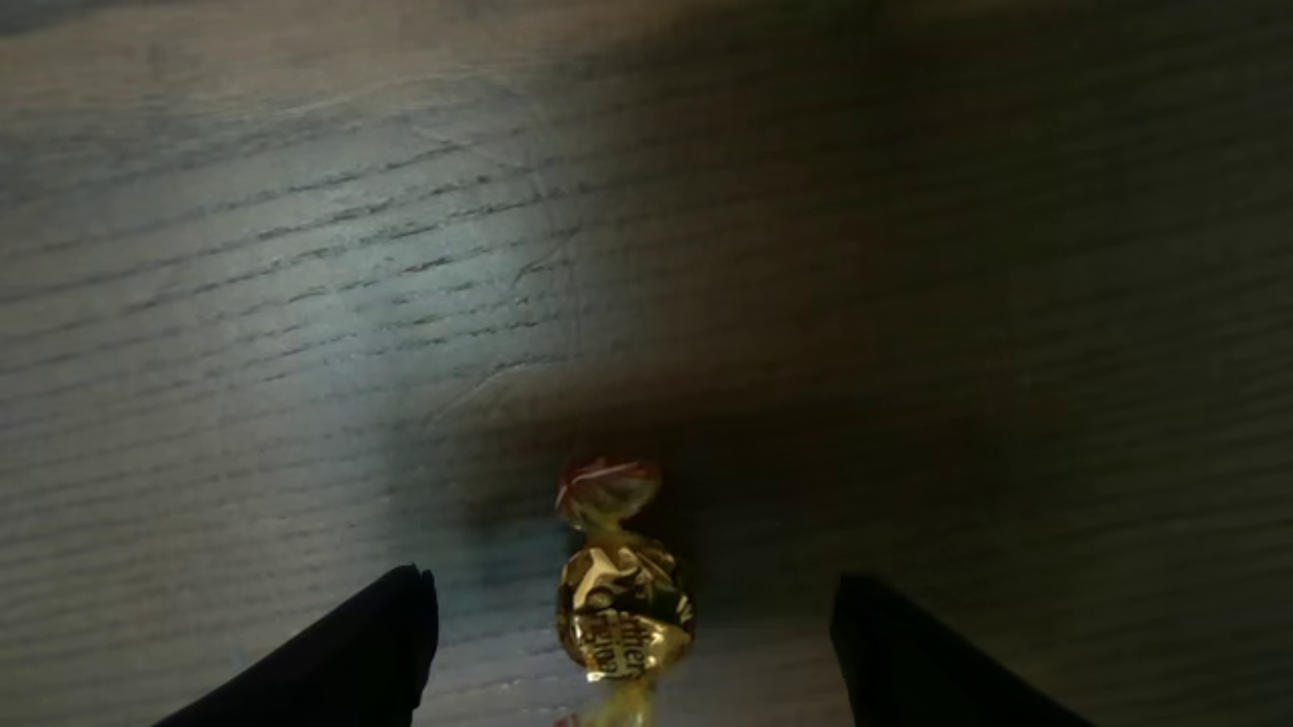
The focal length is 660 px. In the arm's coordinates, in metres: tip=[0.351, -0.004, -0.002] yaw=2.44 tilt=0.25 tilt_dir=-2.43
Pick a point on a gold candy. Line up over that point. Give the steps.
Gold candy: at (621, 594)
Going straight down, the gripper lands at: (644, 566)
Offset right in the image ≈ -0.004 m
Offset up in the image ≈ -0.005 m
Image right, in the arm's axes = (cos(yaw), sin(yaw)) = (cos(2.44), sin(2.44)) = (-0.764, 0.645)
Image up, in the arm's axes = (-sin(yaw), cos(yaw)) = (-0.645, -0.764)
Move = offset right × image right + offset up × image up = -0.004 × (-0.764, 0.645) + (-0.005) × (-0.645, -0.764) = (0.006, 0.001) m
New position = tip + move = (0.351, -0.004) + (0.006, 0.001) = (0.357, -0.003) m
Distance to move = √(0.006² + 0.001²) = 0.006 m
Lined up already (within 0.02 m)? 0.006 < 0.02, so yes
